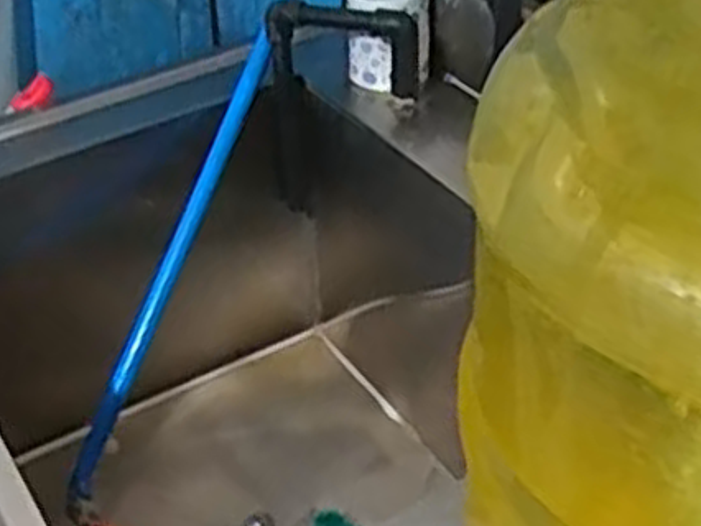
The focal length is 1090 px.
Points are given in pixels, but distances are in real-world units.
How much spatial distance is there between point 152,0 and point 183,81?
0.220 metres

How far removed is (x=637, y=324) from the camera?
29.7 centimetres

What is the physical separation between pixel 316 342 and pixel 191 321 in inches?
6.79

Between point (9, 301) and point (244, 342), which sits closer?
point (9, 301)

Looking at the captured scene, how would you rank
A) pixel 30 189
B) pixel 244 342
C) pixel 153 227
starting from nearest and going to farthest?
pixel 30 189 < pixel 153 227 < pixel 244 342

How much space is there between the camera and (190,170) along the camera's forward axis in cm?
115.9

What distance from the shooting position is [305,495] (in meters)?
1.200

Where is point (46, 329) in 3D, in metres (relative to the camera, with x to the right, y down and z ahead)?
(-0.318, 0.070, 1.130)

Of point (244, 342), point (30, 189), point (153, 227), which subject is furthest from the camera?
point (244, 342)

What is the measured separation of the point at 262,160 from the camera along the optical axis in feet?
3.731

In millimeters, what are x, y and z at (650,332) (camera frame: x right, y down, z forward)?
(80, 19, 296)

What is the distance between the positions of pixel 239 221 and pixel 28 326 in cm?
24.7

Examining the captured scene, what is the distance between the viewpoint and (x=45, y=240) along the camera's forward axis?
1.082 m

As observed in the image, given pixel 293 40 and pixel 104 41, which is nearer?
pixel 293 40

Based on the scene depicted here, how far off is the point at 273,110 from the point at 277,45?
0.234 feet

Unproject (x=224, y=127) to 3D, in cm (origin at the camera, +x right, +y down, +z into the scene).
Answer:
(-12.6, -13.5, 108.1)

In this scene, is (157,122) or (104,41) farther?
(104,41)

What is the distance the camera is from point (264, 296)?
1.256 m

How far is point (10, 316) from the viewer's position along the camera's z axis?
3.584 ft

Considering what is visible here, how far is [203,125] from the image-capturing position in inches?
44.90

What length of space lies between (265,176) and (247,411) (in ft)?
0.916

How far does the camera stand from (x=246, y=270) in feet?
3.991

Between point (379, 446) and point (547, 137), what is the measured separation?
0.902 meters
